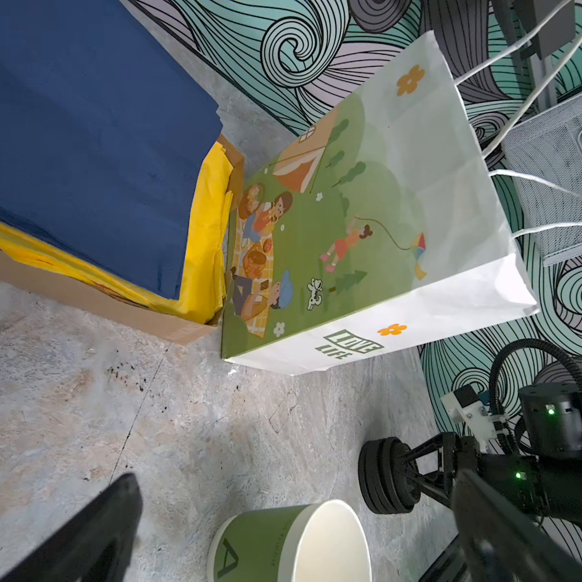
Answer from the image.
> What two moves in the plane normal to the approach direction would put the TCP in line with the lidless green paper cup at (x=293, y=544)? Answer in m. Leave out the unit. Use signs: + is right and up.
[-0.001, -0.139]
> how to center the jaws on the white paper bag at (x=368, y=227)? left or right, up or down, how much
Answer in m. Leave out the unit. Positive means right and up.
[0.060, 0.018]
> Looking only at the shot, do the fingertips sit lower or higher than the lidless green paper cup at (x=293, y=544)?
higher
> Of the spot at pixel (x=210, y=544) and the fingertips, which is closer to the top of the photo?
the fingertips
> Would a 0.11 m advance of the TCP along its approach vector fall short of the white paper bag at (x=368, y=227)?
yep
